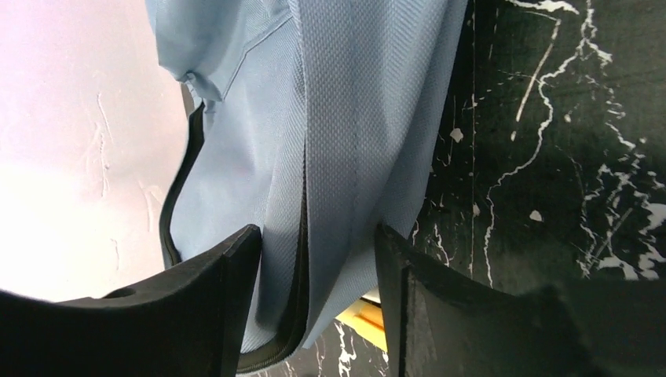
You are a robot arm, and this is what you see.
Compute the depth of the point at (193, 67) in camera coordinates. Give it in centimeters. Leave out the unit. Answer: 27.4
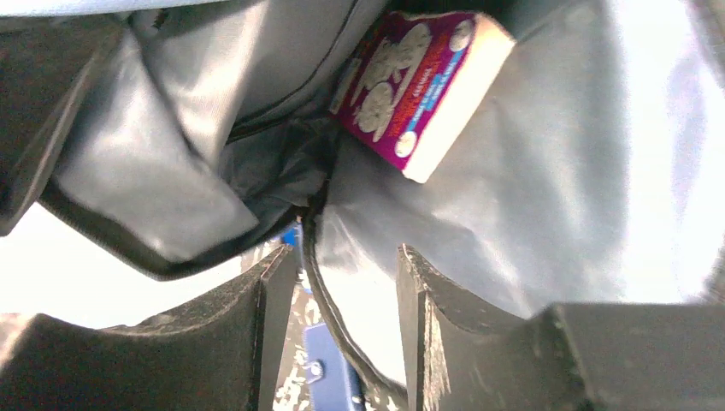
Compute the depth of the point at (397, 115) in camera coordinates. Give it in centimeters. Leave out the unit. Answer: 32.5
